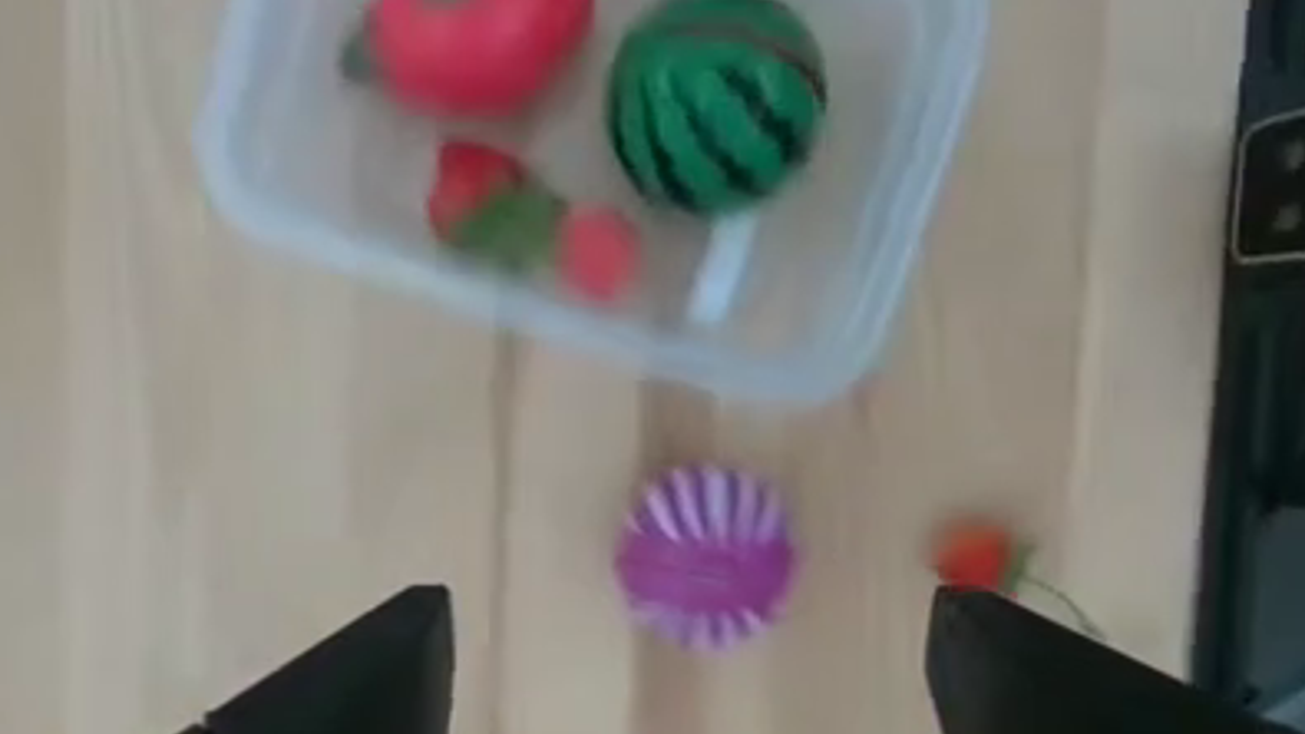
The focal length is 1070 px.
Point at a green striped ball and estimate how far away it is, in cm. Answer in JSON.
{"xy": [718, 94], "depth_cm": 28.6}
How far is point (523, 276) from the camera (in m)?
0.340
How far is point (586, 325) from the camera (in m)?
0.342
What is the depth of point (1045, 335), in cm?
34.5
